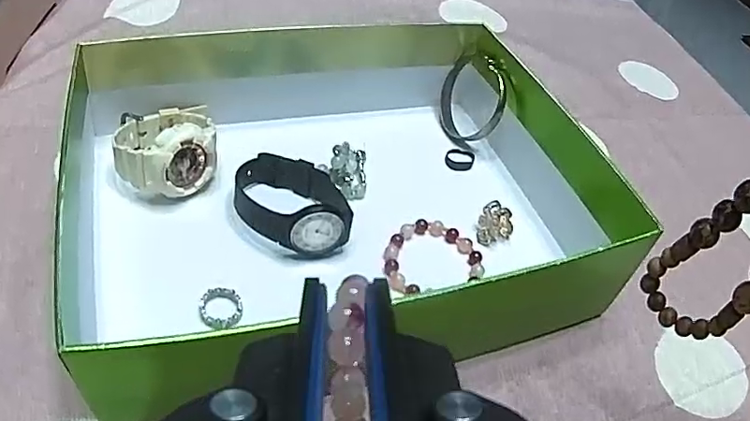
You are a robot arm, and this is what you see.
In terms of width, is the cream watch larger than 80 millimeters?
No.
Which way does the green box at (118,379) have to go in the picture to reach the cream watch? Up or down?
Up.
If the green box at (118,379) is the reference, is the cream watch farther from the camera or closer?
Farther.
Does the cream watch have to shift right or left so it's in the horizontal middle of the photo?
Right.
